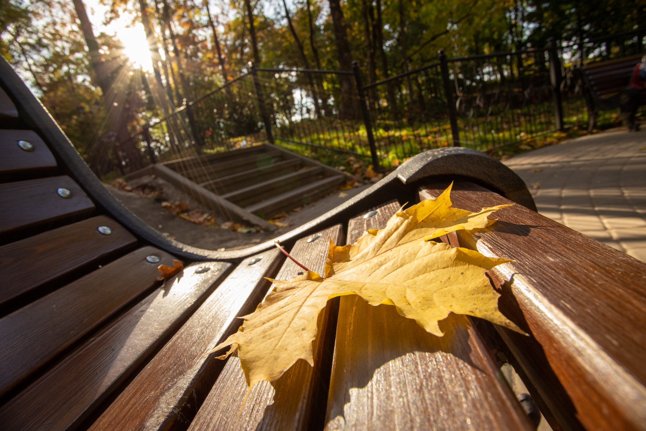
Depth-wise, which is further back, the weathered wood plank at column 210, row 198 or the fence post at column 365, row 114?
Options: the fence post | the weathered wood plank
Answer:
the fence post
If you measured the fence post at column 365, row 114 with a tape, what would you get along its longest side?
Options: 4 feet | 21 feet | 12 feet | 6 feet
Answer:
4 feet
